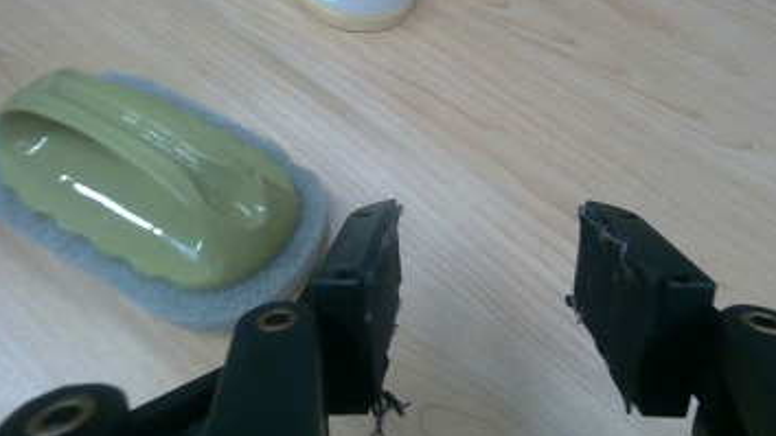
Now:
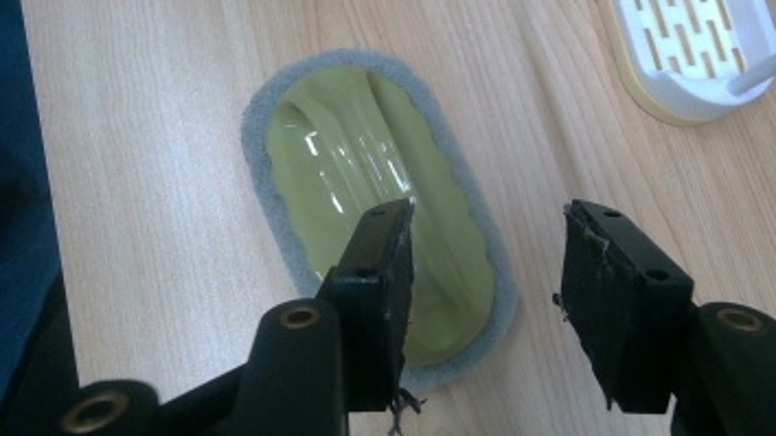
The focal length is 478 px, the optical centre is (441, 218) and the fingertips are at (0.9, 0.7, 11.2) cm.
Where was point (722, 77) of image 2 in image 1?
out of view
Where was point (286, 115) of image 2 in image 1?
[9, 135]
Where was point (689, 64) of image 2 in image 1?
out of view
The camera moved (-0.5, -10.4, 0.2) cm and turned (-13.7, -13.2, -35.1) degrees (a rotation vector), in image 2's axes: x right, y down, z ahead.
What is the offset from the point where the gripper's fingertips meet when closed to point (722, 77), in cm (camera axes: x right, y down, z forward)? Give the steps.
Same point in image 1: out of view, so can't triangulate
Estimated depth ≈ 22.7 cm
Right of the camera = (x - centre x) × depth / focal length = (722 - 441) × 22.7 / 478 = 13.3 cm
Down from the camera = (y - centre y) × depth / focal length = (77 - 218) × 22.7 / 478 = -6.7 cm
From the fingertips = (right, down, depth) - fingertips = (13.3, -6.7, 22.7) - (0.9, 0.7, 11.2) = (12.4, -7.4, 11.5) cm
If I closed now, would that point be between the fingertips? no
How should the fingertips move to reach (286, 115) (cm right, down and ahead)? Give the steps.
Same point in image 1: (9, 135)
Lens distortion: small
Corrected for the turn = (9, 135) rotated by (13.7, 13.2, 35.1) degrees = (282, -166)
Parallax in y = -166 - 115 = -281 px
Pixels from centre = -166 - 218 = -384 px
Depth = (focal length × move down - pixels from centre × move ahead) / parallax = (478 × (-10.4) - (-384) × 0.2) / (-281) = (-4971.2 - (-76.8)) / (-281) = -4894.4 / (-281) = 17.4 cm
Right of the camera = (x - centre x) × depth / focal length = (286 - 441) × 17.4 / 478 = -5.6 cm
Down from the camera = (y - centre y) × depth / focal length = (115 - 218) × 17.4 / 478 = -3.7 cm
From the fingertips = (right, down, depth) - fingertips = (-5.6, -3.7, 17.4) - (0.9, 0.7, 11.2) = (-6.5, -4.4, 6.2) cm
If I closed now, would that point be between the fingertips? no
